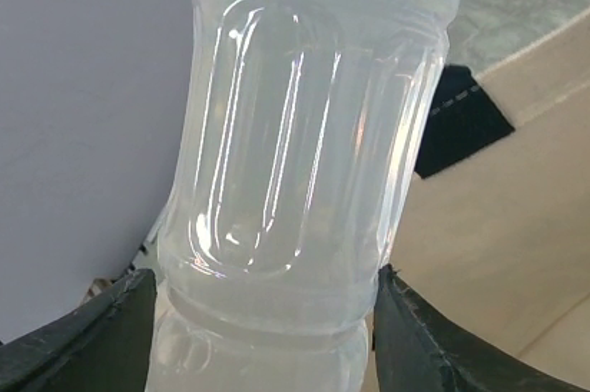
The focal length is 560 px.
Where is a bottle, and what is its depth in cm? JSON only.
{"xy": [324, 9], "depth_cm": 12.0}
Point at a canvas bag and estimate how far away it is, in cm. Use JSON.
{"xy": [573, 242], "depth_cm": 29.0}
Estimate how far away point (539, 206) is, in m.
0.246
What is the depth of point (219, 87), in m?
0.128
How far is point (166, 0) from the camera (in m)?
0.559
